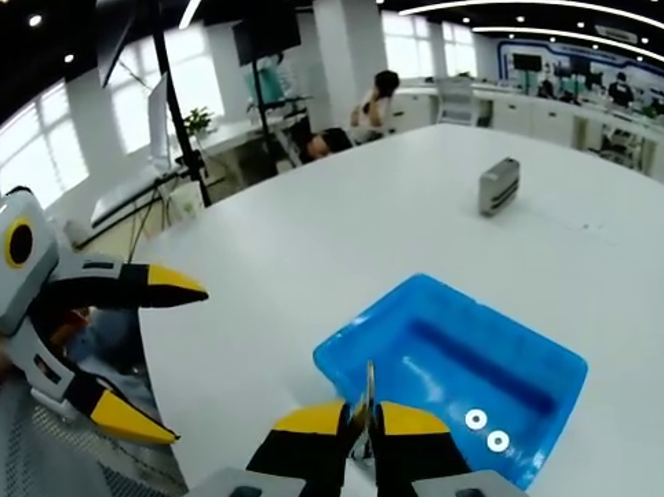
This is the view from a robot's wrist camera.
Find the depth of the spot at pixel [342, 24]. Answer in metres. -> 2.95 m.
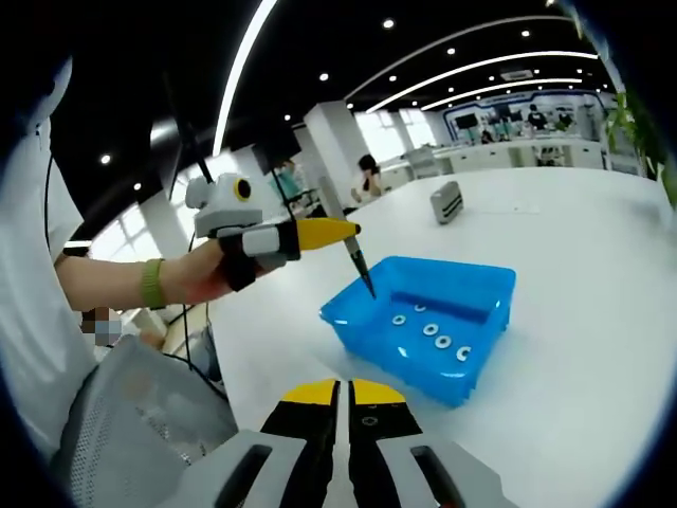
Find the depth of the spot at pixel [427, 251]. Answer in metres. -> 0.37 m.
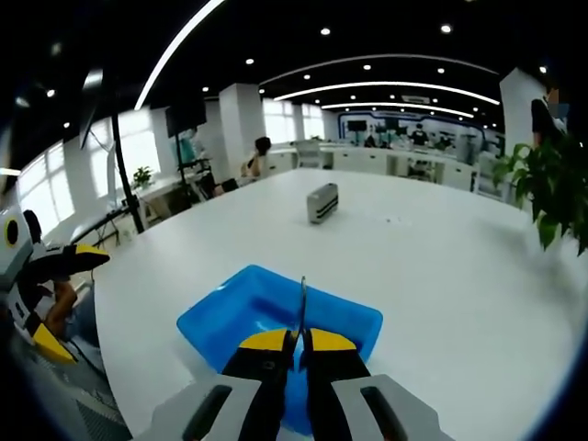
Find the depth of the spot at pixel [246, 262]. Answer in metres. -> 0.33 m.
